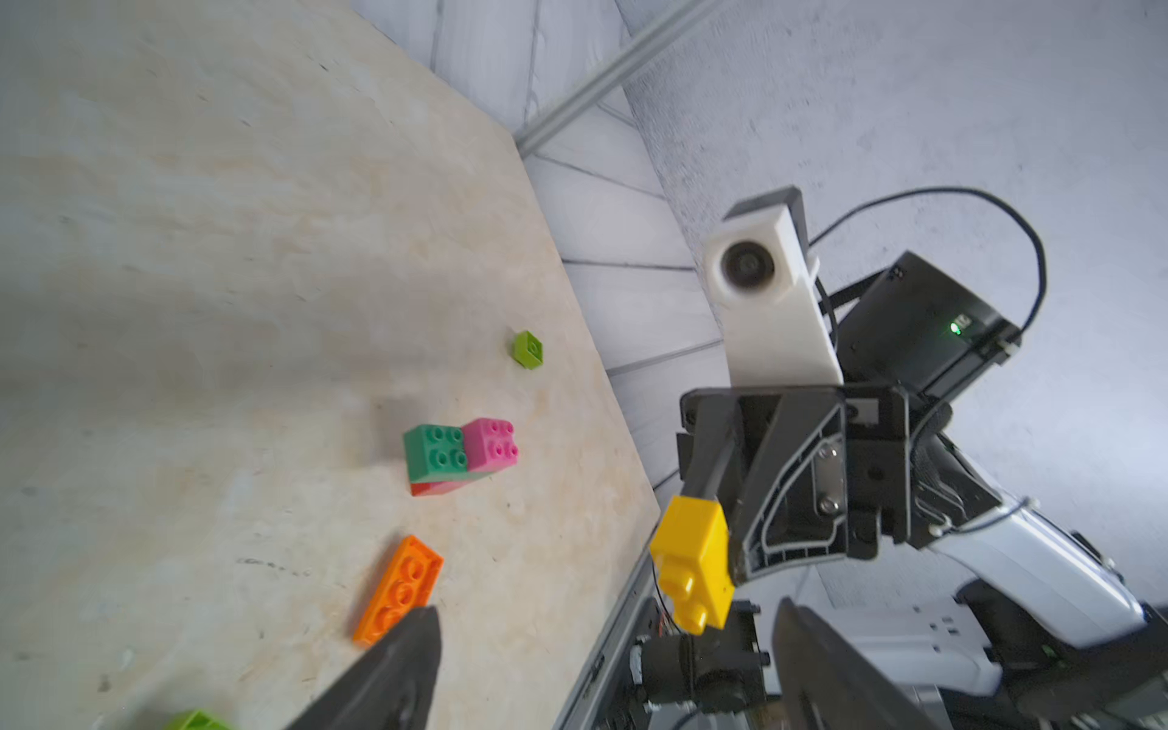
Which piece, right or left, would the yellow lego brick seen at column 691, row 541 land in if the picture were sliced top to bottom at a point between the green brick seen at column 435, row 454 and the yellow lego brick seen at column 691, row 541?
Right.
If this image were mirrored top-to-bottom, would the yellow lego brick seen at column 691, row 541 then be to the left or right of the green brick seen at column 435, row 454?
Right.
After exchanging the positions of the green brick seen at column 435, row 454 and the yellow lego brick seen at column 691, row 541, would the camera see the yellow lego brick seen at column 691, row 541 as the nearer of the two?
No.
